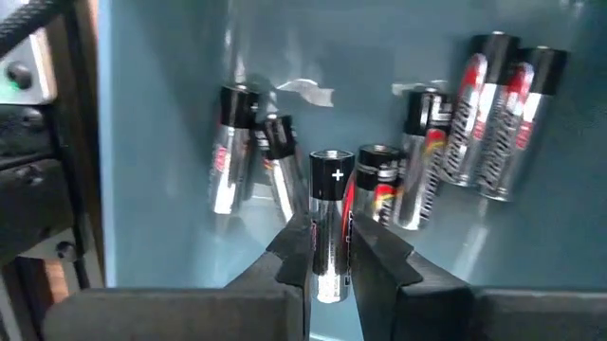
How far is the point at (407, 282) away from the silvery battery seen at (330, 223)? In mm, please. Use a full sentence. The straight-line distance between the point at (407, 282) and the silvery battery seen at (330, 223) is 38 millimeters.
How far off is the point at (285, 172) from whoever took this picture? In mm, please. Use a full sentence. By my estimate, the point at (285, 172) is 117 millimeters from the camera.
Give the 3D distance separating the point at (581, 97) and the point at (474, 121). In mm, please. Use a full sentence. The Euclidean distance from the point at (581, 97) to the point at (474, 121) measures 32 millimeters.
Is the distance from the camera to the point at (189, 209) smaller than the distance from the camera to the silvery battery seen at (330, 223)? No.
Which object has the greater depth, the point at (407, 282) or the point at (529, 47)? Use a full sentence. Seen from the camera, of the point at (407, 282) and the point at (529, 47) the further one is the point at (529, 47).
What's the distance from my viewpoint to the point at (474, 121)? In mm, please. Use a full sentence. By my estimate, the point at (474, 121) is 99 millimeters from the camera.
